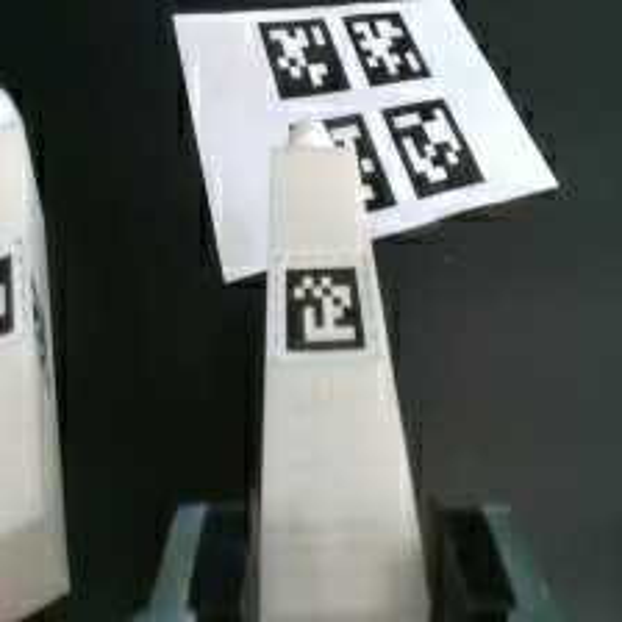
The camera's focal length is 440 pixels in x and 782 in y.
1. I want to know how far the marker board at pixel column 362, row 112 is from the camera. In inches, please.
10.6 inches
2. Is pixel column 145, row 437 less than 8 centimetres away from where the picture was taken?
no
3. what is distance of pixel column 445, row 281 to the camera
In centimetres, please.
22.4 centimetres
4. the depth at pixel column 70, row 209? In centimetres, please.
20.2 centimetres
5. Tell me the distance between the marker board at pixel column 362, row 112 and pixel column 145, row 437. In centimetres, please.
17.0 centimetres
